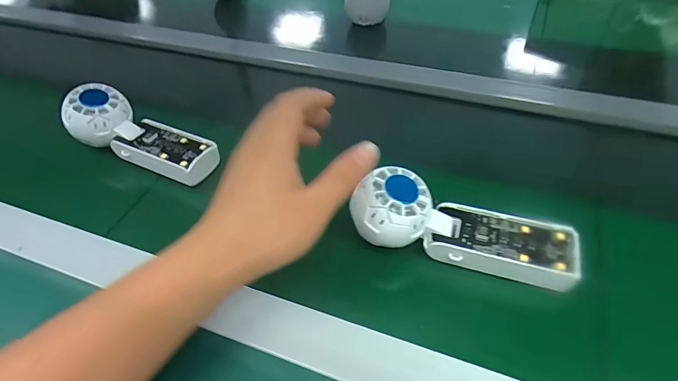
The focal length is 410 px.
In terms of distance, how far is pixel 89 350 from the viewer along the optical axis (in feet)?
0.708

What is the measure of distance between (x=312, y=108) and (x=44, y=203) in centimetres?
77.7

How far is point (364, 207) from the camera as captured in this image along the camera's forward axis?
31.0 cm

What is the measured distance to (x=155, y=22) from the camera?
64.81 inches

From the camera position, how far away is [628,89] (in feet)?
3.561

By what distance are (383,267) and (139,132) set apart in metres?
0.285

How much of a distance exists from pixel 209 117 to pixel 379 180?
49.6 cm

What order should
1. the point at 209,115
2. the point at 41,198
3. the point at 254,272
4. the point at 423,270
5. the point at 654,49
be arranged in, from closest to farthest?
the point at 254,272 < the point at 423,270 < the point at 209,115 < the point at 41,198 < the point at 654,49

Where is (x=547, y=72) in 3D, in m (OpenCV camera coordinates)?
(0.426, -0.242, 0.839)

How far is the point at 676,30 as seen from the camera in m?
0.981

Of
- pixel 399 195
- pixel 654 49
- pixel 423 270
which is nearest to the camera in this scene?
pixel 399 195

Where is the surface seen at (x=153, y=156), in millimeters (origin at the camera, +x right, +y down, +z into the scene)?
(-179, -33, 394)

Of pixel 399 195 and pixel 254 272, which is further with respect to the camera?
pixel 399 195

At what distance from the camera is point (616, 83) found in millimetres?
1096

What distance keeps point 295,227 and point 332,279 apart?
4.28 inches

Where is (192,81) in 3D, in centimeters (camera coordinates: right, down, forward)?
(-24.0, -18.0, 67.3)

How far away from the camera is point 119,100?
42.7cm

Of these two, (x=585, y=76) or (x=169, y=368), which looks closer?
(x=169, y=368)

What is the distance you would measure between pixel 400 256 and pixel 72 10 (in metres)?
1.706

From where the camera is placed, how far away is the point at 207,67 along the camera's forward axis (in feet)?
2.262

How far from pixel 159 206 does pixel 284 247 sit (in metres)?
0.227

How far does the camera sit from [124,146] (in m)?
0.406

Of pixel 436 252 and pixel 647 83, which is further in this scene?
pixel 647 83
